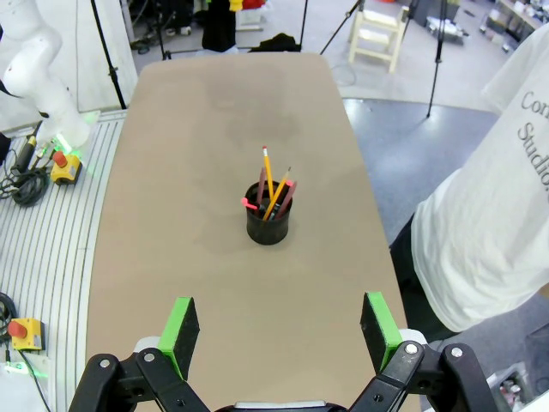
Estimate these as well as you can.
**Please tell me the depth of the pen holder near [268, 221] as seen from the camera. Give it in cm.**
It's about 52.0 cm away.

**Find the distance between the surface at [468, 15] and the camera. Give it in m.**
Somewhere near 3.859 m.

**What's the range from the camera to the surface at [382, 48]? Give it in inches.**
104.3 in, roughly.

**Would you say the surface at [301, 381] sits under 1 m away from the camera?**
Yes

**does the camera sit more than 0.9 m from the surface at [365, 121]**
Yes

